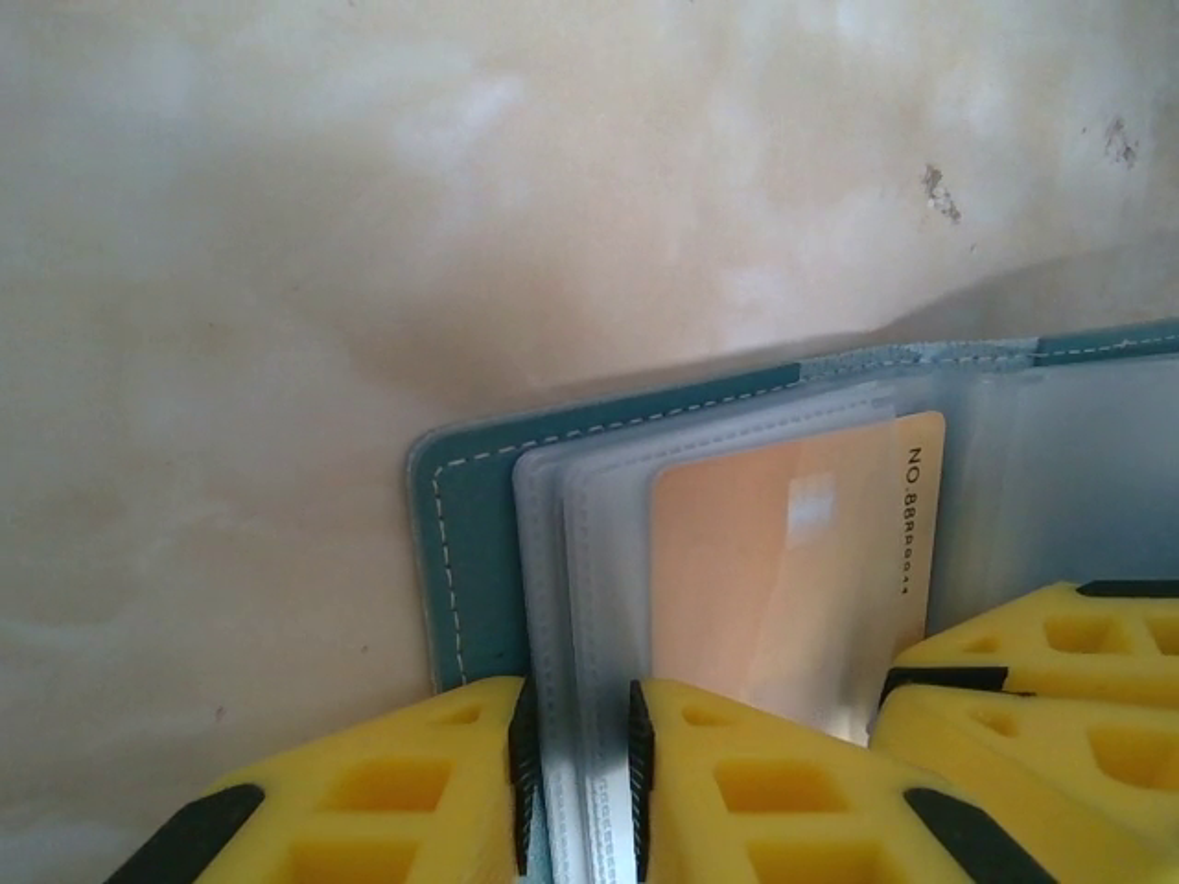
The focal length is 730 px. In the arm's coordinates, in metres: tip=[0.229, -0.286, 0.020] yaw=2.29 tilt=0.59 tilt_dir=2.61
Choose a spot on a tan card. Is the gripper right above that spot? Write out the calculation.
Tan card: pixel (776, 535)
Where the gripper would land: (583, 712)
Gap right in the picture: about 0.028 m
Gap up in the picture: about 0.020 m
Picture right, in the arm's axes = (cos(yaw), sin(yaw)) = (cos(2.29), sin(2.29)) = (-0.659, 0.752)
Picture up, in the arm's axes = (-sin(yaw), cos(yaw)) = (-0.752, -0.659)
Move = gap right * picture right + gap up * picture up = 0.028 * (-0.659, 0.752) + 0.020 * (-0.752, -0.659) = (-0.033, 0.008) m
Target = tip + move = (0.229, -0.286) + (-0.033, 0.008) = (0.196, -0.278) m
Length of the move = sqrt((-0.033)^2 + 0.008^2) = 0.034 m
Lined up (within 0.02 m)? 0.034 >= 0.02, so no
